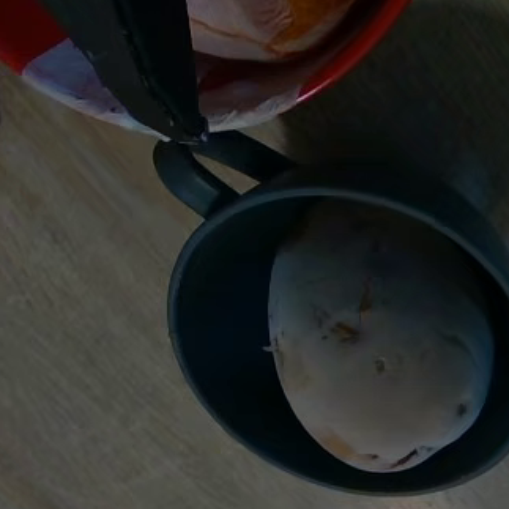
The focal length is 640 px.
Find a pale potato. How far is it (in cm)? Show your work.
Location: (372, 350)
Edges: (270, 336), (490, 336)
Size in pixels = 490 - 270 = 220 px
True size ≈ 6.3 cm
Distance = focal length * true size / size in pixels = 640 * 6.3 / 220 = 18.3 cm
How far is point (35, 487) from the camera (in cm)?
34.3
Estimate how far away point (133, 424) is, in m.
0.307
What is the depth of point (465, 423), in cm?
17.4
